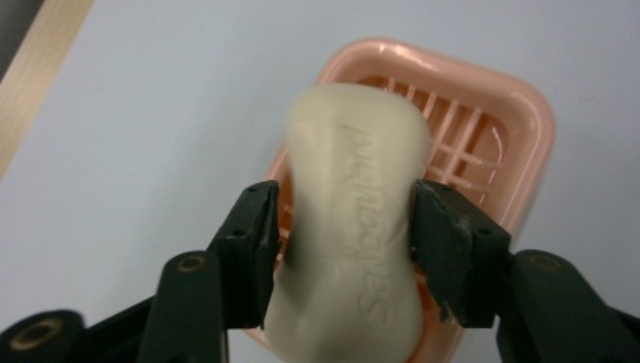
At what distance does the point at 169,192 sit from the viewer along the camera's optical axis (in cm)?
18.3

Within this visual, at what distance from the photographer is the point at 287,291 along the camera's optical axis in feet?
0.297

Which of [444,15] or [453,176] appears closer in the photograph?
[453,176]

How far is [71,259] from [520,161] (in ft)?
0.772

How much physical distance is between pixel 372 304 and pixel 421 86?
0.306ft

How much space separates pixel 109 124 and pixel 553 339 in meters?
0.238

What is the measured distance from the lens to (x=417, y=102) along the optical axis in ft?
0.468

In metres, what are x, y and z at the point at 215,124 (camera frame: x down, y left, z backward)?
(-0.032, 0.059, -0.183)

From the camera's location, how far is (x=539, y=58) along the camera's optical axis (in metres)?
0.143

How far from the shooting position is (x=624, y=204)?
0.123 m

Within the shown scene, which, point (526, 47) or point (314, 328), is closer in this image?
point (314, 328)

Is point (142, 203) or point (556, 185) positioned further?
point (142, 203)

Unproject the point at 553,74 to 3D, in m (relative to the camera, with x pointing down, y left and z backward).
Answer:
(-0.046, -0.100, -0.140)

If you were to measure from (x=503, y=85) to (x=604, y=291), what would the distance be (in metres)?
0.085

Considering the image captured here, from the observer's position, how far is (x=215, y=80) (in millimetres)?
190

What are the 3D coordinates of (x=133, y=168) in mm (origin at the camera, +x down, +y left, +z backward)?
(-8, 111, -193)

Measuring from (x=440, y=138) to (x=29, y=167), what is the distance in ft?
0.851

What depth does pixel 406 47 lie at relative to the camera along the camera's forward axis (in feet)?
0.435

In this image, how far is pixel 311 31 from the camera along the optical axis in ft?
0.585

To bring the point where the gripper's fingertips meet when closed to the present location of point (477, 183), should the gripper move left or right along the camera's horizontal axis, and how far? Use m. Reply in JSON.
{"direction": "right", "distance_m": 0.051}

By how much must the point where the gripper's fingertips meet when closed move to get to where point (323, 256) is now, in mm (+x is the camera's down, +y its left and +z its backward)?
(12, 9, 28)

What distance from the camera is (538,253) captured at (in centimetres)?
7.1

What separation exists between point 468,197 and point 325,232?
0.230 ft

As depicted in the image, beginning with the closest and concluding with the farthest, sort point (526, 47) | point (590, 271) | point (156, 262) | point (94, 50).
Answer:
point (590, 271) < point (526, 47) < point (156, 262) < point (94, 50)

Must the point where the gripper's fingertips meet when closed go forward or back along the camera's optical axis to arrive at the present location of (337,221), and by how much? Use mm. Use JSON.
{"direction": "back", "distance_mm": 29}

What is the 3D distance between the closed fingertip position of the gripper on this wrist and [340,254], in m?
0.031

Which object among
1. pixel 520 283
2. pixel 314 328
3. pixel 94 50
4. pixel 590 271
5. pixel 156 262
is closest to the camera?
pixel 520 283
